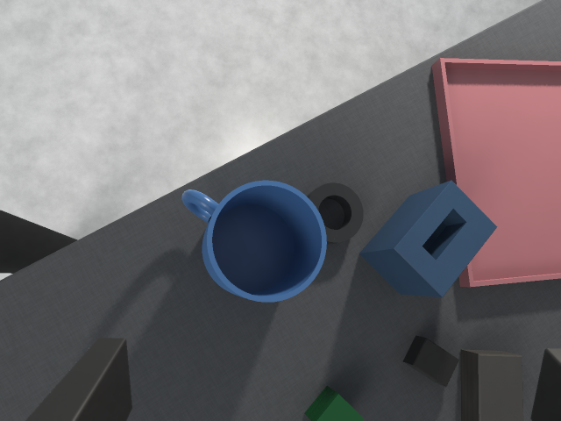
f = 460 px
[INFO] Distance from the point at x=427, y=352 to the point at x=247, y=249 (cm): 19
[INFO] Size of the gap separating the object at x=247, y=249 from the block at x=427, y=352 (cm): 14
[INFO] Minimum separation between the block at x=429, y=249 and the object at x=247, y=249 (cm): 6
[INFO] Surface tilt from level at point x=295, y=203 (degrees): 90
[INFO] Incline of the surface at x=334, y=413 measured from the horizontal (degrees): 0
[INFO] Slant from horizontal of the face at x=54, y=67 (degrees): 0
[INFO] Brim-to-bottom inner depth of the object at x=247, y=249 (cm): 8
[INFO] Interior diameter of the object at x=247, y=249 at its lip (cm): 8
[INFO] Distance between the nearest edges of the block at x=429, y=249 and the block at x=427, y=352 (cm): 4
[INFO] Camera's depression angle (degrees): 75
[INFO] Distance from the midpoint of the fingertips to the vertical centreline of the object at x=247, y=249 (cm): 6
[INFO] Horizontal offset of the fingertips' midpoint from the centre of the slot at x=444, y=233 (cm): 19
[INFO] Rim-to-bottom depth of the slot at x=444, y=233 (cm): 3
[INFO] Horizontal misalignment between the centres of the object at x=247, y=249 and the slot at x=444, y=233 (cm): 15
